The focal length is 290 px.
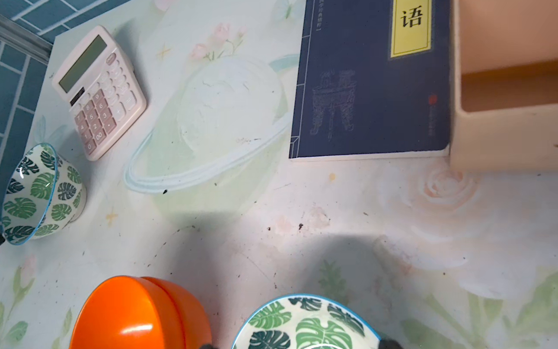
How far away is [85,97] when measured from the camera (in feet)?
1.448

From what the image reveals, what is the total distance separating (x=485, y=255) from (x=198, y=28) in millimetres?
396

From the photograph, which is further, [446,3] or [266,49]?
[266,49]

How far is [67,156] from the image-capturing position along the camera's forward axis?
1.582 ft

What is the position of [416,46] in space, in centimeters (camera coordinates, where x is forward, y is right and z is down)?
(23.8, 11.3, -9.7)

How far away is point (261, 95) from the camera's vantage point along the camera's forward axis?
316 mm

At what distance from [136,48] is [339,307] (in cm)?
46.1

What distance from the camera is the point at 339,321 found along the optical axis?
194 mm

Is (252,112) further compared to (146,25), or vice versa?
(146,25)

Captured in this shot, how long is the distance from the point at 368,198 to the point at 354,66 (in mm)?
112

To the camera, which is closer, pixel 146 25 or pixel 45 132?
pixel 146 25

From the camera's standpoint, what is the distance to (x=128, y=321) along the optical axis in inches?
10.09

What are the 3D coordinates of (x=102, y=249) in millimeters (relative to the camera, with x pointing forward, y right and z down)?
(378, -224, 90)

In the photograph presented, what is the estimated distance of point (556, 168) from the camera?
0.175 metres

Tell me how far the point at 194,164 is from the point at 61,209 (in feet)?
0.624

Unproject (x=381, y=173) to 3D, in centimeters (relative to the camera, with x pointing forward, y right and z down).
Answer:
(23.4, 8.4, 0.0)

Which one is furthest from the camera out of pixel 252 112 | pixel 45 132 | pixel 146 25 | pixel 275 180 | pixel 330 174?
pixel 45 132

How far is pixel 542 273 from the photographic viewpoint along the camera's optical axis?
0.171 meters

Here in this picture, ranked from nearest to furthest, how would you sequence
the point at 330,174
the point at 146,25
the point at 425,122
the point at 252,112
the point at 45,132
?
the point at 425,122 < the point at 330,174 < the point at 252,112 < the point at 146,25 < the point at 45,132

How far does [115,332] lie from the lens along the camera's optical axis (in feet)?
0.835

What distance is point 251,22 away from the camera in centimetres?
35.3

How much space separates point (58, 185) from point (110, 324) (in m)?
0.202

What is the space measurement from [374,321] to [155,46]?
0.433 m
